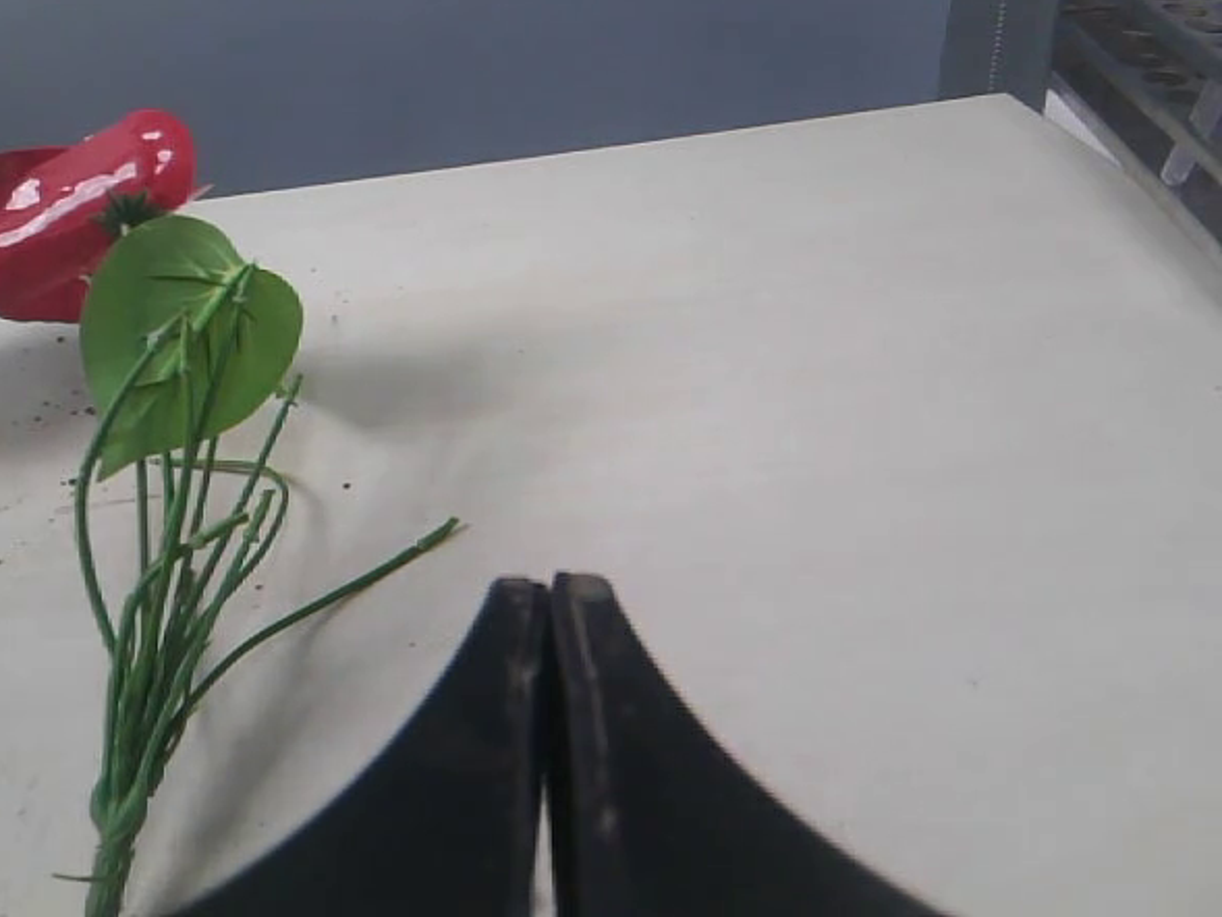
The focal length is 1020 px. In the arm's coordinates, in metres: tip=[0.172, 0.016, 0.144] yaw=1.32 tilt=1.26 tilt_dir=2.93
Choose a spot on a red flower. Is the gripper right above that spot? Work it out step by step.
Red flower: pixel (71, 210)
Where the gripper would land: below the image
Gap right in the image ≈ -0.193 m
Gap up in the image ≈ 0.274 m
Image right, in the arm's axes = (cos(yaw), sin(yaw)) = (cos(1.32), sin(1.32)) = (0.248, 0.969)
Image up, in the arm's axes = (-sin(yaw), cos(yaw)) = (-0.969, 0.248)
Move = gap right * image right + gap up * image up = -0.193 * (0.248, 0.969) + 0.274 * (-0.969, 0.248) = (-0.313, -0.119) m
New position = tip + move = (0.172, 0.016) + (-0.313, -0.119) = (-0.141, -0.103) m
Length of the move = sqrt((-0.313)^2 + (-0.119)^2) = 0.335 m
Lined up (within 0.02 m)? 0.335 >= 0.02, so no
